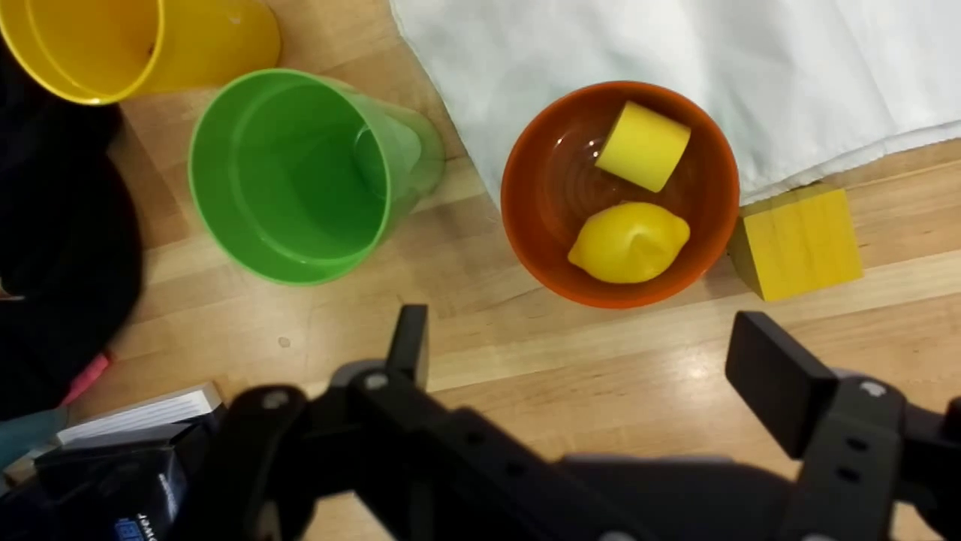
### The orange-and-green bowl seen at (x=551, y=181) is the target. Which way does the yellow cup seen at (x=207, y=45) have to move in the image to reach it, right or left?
right

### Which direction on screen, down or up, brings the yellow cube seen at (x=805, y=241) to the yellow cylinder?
up

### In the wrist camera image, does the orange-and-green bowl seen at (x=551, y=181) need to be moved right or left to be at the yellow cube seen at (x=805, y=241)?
right

